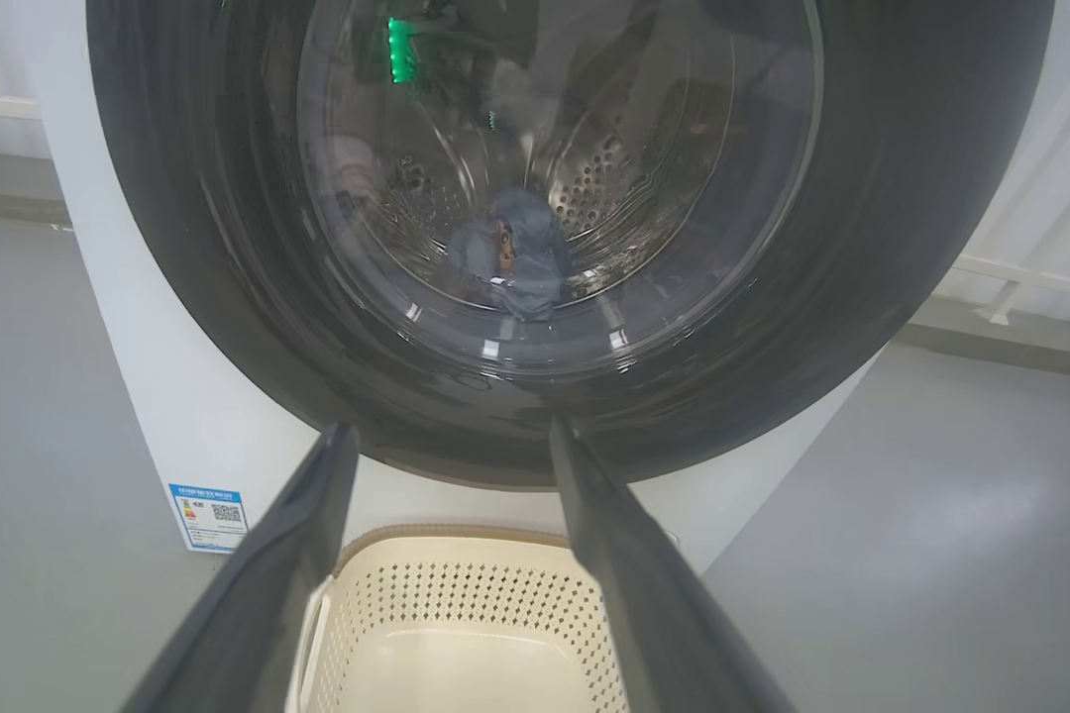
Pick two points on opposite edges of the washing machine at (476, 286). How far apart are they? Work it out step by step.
Real size: about 52.4 cm
Opposite edges: (93, 286), (934, 286)
Size in pixels = 934 - 93 = 841 px
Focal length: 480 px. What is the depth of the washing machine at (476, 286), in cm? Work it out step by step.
Distance = focal length * real size / size in pixels = 480 * 52.4 / 841 = 29.9 cm
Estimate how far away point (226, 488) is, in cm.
43.4
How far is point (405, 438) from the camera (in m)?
0.349
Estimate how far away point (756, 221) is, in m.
0.301
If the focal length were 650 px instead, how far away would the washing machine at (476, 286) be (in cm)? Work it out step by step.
Distance = focal length * real size / size in pixels = 650 * 52.4 / 841 = 40.5 cm
